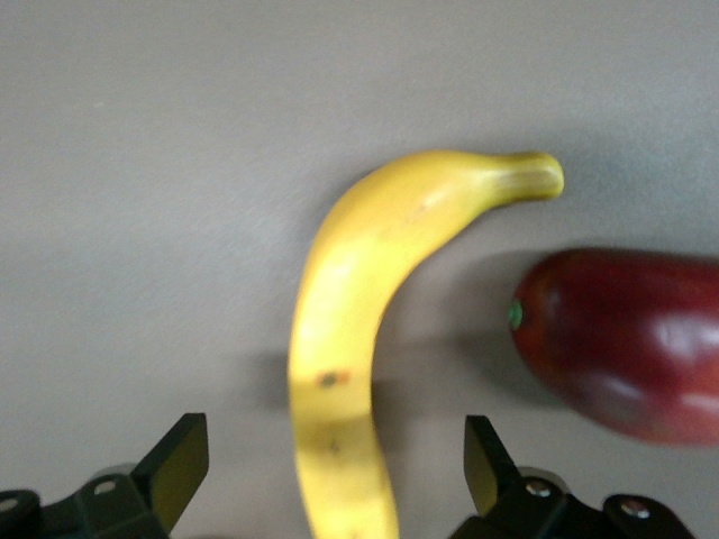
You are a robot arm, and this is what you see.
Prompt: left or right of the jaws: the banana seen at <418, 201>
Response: right

